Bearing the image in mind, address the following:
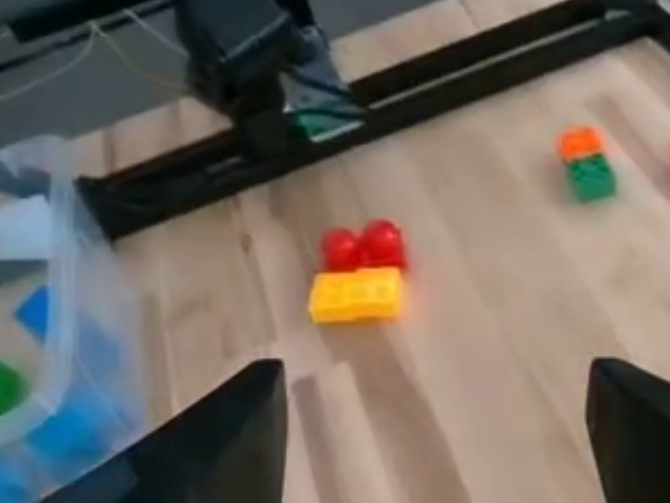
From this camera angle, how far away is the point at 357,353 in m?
0.53

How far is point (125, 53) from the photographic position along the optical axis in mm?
2680

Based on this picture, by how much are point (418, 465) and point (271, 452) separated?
0.39m

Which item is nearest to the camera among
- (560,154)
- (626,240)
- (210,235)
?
(626,240)

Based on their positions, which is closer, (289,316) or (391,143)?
(289,316)

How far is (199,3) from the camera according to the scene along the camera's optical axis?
56.1 cm

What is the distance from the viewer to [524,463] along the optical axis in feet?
1.44

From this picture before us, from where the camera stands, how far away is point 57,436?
49.4 centimetres

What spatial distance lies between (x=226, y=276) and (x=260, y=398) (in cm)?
53.4

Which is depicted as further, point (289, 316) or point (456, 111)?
point (456, 111)

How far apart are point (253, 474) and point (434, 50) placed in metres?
0.69

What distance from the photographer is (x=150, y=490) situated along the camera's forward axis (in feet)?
0.22

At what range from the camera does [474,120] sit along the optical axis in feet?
2.19

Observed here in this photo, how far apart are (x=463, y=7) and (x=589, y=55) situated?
0.17 m

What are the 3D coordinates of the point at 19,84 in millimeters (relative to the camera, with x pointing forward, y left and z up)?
(2721, 1139, 604)

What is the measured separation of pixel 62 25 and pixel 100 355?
60.9cm

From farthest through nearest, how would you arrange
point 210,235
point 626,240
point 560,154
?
point 210,235
point 560,154
point 626,240

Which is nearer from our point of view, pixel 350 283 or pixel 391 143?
pixel 350 283

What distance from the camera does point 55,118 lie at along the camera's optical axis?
248.8 cm

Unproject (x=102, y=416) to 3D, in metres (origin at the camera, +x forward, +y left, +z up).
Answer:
(0.495, 0.154, -0.110)

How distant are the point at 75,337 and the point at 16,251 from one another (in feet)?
0.77

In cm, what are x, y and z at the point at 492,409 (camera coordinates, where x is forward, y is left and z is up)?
(47.0, -10.3, -10.3)

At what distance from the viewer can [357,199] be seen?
2.099ft
